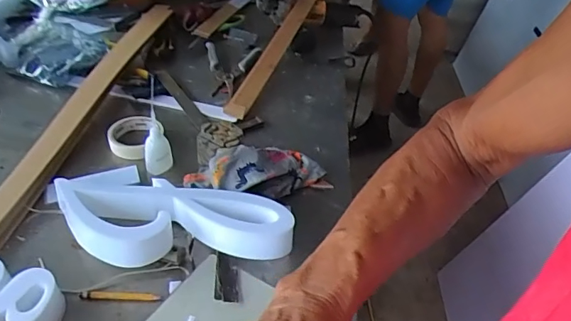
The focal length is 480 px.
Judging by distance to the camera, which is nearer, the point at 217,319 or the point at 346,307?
the point at 346,307

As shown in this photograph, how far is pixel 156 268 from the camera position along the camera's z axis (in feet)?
2.034

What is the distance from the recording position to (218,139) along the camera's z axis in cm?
76.1

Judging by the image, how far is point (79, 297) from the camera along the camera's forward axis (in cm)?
58.7

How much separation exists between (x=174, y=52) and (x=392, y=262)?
82.4 cm

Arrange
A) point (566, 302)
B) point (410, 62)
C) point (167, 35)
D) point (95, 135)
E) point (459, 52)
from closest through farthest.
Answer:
point (566, 302)
point (95, 135)
point (167, 35)
point (410, 62)
point (459, 52)

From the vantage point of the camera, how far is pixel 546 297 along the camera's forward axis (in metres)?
0.256

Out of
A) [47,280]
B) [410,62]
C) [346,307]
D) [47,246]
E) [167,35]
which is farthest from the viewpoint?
[410,62]

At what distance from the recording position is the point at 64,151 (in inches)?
30.81

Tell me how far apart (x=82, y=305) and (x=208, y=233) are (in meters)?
0.171

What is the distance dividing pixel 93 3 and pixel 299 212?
2.557ft

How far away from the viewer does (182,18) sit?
116.8 cm

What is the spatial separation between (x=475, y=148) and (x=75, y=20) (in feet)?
3.361

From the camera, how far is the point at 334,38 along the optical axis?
4.144 ft

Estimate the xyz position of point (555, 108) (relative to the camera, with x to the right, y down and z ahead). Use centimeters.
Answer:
(16.4, -3.2, 29.4)

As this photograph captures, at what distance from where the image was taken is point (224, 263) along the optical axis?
0.626 metres

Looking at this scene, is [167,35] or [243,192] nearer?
[243,192]

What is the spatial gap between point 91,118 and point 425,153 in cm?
67.6

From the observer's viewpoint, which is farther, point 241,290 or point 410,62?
point 410,62

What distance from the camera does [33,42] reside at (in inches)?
40.73

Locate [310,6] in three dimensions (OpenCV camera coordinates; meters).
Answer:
(0.061, -0.381, 1.197)

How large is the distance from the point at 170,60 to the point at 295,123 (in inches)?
12.56

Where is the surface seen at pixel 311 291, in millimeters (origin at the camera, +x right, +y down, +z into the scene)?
(16, 83, 305)
